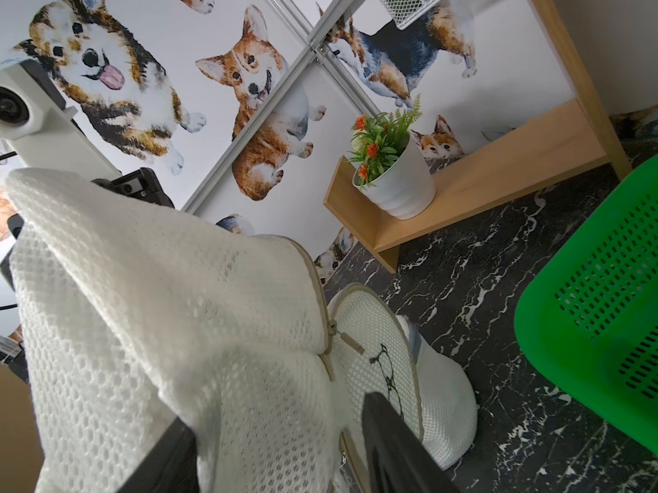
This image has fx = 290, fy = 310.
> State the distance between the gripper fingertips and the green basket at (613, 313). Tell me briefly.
393 millimeters, roughly.
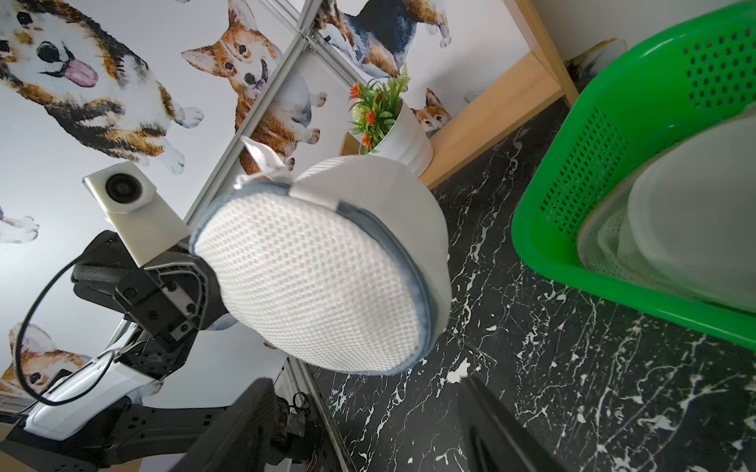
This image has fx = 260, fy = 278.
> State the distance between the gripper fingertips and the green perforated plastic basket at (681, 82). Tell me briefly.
431 millimeters, roughly.
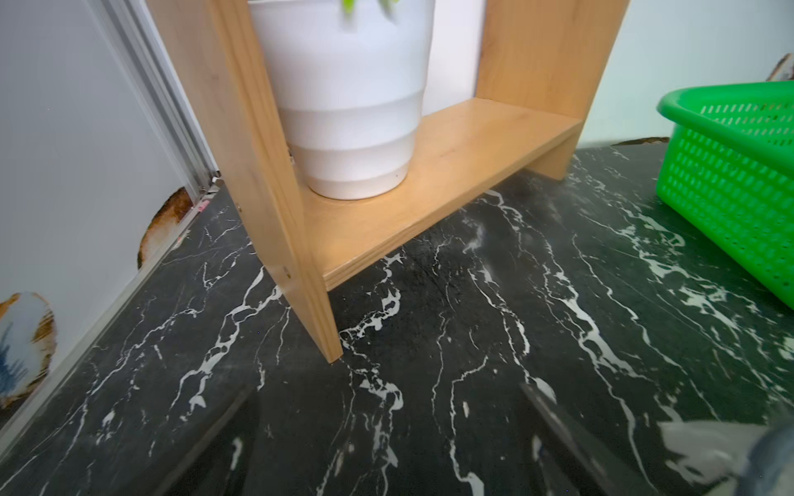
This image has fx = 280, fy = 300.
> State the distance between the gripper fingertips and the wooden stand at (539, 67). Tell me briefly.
385 millimeters, roughly.
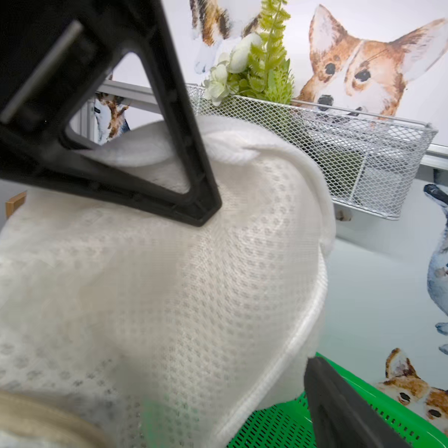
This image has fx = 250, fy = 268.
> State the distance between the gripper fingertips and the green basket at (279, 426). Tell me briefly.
397 millimeters, roughly.
